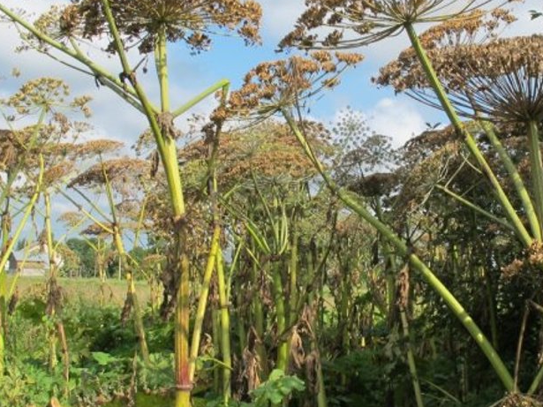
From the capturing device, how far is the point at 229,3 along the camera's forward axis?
5345mm

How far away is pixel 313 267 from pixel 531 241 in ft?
9.35

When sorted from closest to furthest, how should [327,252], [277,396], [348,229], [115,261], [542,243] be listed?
[542,243] < [277,396] < [327,252] < [348,229] < [115,261]

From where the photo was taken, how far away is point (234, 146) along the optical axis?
8.17 meters

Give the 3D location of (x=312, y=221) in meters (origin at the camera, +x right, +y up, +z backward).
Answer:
(0.37, -0.16, -8.63)

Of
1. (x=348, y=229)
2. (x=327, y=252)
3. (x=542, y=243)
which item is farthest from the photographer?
(x=348, y=229)

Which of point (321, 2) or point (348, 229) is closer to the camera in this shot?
point (321, 2)

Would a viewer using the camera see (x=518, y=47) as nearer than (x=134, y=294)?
Yes

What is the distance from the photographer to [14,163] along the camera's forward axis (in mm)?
9341

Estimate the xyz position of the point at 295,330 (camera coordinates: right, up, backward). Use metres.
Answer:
(0.17, -0.91, -6.91)

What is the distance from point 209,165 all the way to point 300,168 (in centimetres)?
209

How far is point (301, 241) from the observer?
818 centimetres

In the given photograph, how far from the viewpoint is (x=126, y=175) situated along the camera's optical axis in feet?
35.1

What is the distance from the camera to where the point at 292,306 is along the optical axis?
7606 mm

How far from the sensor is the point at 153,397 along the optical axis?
606 centimetres

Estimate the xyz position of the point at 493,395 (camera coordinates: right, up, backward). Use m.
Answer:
(1.64, -1.42, -7.09)

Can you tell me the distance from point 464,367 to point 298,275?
1557mm

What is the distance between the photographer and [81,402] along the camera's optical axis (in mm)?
7532

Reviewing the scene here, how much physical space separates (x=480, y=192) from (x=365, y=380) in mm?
2187

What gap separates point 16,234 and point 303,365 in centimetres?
343

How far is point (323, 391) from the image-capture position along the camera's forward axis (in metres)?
7.50

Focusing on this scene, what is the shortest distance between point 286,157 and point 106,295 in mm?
11253

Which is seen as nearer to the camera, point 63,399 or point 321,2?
point 321,2
